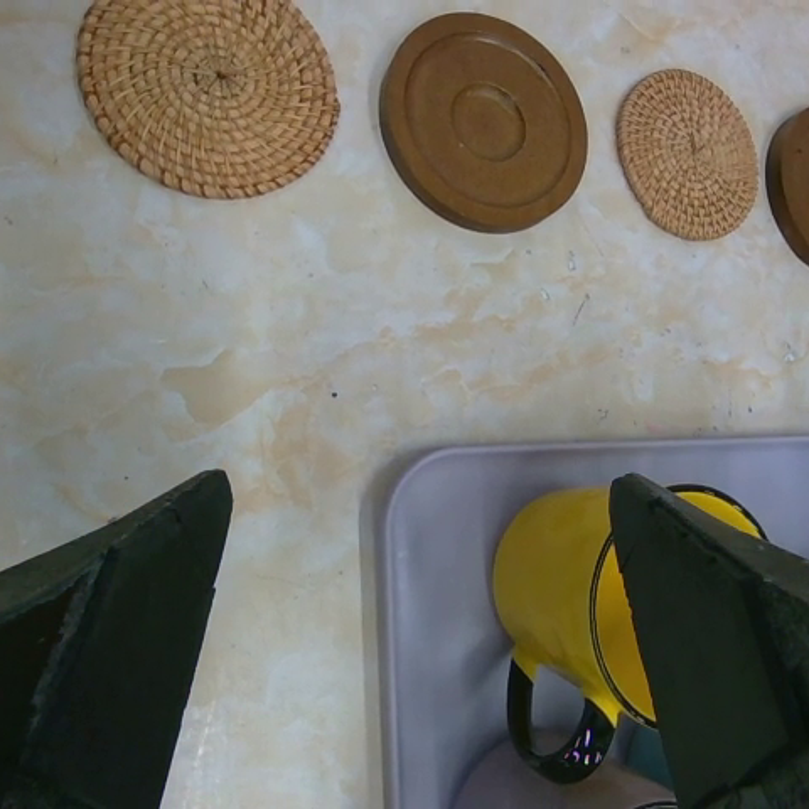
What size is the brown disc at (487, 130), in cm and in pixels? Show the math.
Physical size ≈ 10.9 cm
Edge pixels: (406, 37), (557, 209)
Size in pixels = √((557 − 406)² + (209 − 37)²) = 229 px
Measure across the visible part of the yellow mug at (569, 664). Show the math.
Physical size ≈ 11.2 cm
Edge pixels: (535, 501), (592, 771)
Size in pixels = √((592 − 535)² + (771 − 501)²) = 276 px
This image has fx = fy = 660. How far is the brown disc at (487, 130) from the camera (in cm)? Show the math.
Depth = focal length × physical size / size in pixels = 660 × 10.9 / 229 = 31.4 cm
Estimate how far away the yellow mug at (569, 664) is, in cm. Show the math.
Depth = focal length × physical size / size in pixels = 660 × 11.2 / 276 = 26.8 cm
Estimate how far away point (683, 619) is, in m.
0.108
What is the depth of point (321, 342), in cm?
28.9
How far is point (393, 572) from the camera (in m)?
0.286
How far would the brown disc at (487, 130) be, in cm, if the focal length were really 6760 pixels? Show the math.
Depth = focal length × physical size / size in pixels = 6760 × 10.9 / 229 = 321.8 cm
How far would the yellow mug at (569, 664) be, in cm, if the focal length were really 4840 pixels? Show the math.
Depth = focal length × physical size / size in pixels = 4840 × 11.2 / 276 = 196.4 cm
